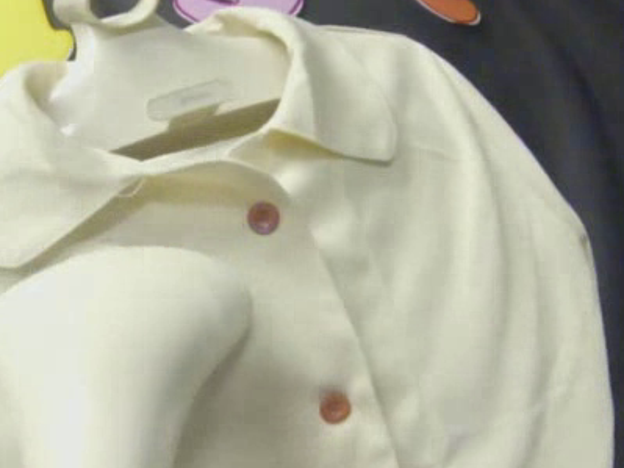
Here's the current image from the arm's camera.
Could you estimate how far the garment steamer at <102, 462> is from the camera (centimeters)? Answer: 9.8
Depth estimate for the cream shirt at <407, 290>, please. In centimeters, please. Answer: 25.1
How distant is the garment steamer at <102, 462> from the cream shirt at <407, 290> (centimeters)? Answer: 18.2
Judge whether point <333, 274> lies more than 10cm away from the camera. Answer yes or no. Answer: yes
distance from camera to point <385, 448> (centimeters)? Answer: 21.6
More than 10cm between the camera and point <305, 154>? Answer yes or no. Answer: yes
